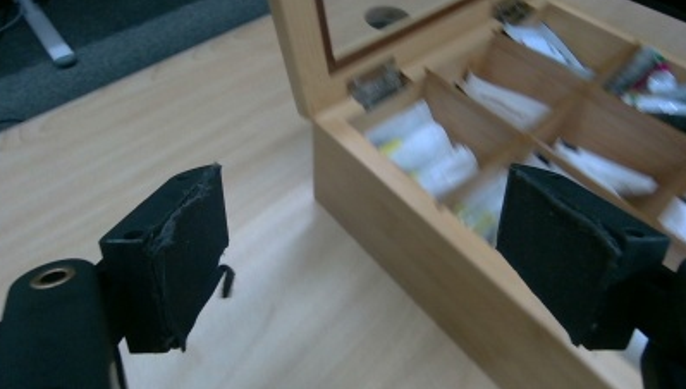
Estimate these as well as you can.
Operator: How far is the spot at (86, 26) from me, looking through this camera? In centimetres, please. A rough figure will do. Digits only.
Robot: 147
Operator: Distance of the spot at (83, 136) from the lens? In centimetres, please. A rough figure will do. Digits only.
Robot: 28
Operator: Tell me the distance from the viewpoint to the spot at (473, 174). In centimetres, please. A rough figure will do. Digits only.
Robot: 19
